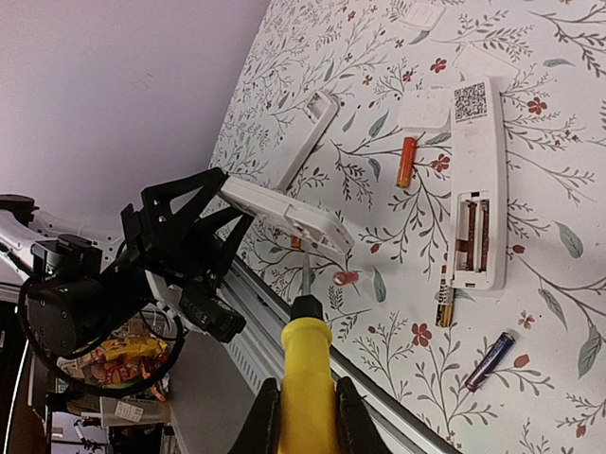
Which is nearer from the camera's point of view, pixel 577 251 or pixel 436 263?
pixel 577 251

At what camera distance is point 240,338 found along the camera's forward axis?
0.43 meters

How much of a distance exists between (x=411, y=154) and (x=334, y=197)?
0.10 m

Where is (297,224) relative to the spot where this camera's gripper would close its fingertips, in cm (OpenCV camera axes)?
(-0.6, -5.3, 13.0)

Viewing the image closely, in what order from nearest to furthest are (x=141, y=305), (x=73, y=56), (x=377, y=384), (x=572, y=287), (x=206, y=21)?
(x=572, y=287), (x=377, y=384), (x=141, y=305), (x=73, y=56), (x=206, y=21)

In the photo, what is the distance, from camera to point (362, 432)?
2.45 inches

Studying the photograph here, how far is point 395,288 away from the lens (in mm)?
248

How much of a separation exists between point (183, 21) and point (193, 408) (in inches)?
33.91

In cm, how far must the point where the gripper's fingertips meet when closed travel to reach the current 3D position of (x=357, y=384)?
18.9

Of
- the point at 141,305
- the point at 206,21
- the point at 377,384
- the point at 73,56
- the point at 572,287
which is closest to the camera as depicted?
the point at 572,287

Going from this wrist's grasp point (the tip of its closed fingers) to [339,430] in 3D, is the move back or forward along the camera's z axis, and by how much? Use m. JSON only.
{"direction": "back", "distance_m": 0.028}

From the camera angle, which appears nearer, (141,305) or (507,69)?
(507,69)

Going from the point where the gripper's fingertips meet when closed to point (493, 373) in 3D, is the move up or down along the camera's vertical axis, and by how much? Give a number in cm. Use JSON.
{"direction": "down", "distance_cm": 4.2}

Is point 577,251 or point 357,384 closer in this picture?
point 577,251

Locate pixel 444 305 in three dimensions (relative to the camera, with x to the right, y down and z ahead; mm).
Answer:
(95, 54, 202)

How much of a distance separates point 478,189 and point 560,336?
0.10m

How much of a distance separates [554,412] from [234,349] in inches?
16.05

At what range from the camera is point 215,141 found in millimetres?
754

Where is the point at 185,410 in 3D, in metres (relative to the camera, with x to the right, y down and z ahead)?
(-0.259, 0.403, 0.590)

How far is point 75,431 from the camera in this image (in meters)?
2.27

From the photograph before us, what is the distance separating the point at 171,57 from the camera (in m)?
0.65

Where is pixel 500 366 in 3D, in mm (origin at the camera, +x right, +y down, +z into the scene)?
(123, 89, 165)

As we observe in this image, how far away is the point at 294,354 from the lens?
0.329 feet

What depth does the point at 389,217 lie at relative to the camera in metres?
0.27

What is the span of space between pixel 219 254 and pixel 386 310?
0.527ft

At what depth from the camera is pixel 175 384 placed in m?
0.66

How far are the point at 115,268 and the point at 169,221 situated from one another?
88 mm
